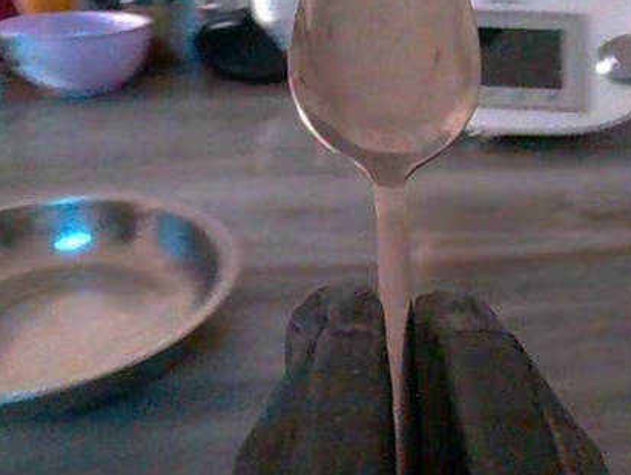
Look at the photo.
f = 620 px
What distance separates the surface at x=75, y=457 from the camera in centimeters?
21.1 cm
Tell me which of the spoon @ x=384, y=49 and the surface at x=390, y=311 sits nearer to the lens.
The surface at x=390, y=311
I'd like the distance from the camera to the surface at x=567, y=197. Give it in centimeters.
42.5 cm
Are the camera and the surface at x=157, y=165 less than 100 cm apart?
Yes
What's the camera depth reading for the surface at x=516, y=151 in centimeters?
50.3 cm
How far is the surface at x=516, y=151 away from the spoon @ x=384, y=49 in centimeters?
40.2 cm
Camera-to-surface at x=594, y=200 range in centimeters?
42.0 cm
